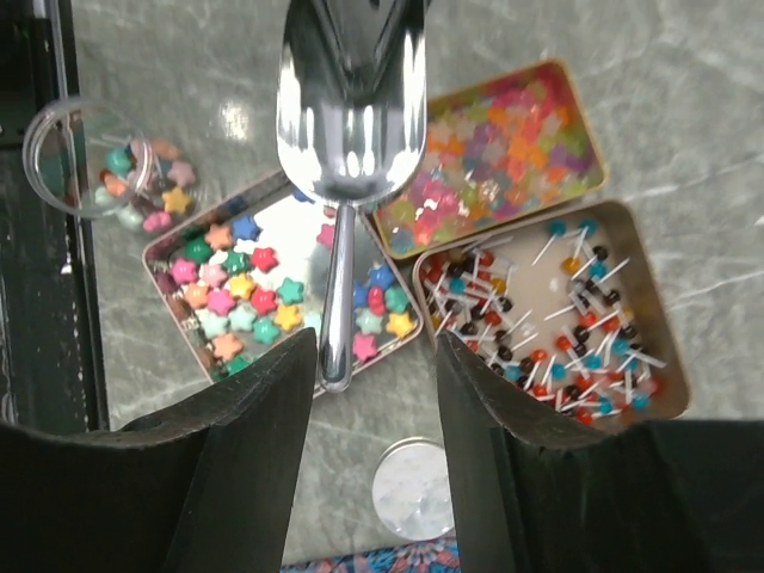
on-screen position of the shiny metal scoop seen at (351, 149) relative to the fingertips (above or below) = above
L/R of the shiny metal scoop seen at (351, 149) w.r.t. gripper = left
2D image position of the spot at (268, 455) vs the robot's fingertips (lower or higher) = lower
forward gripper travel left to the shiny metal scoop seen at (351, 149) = 0.080 metres
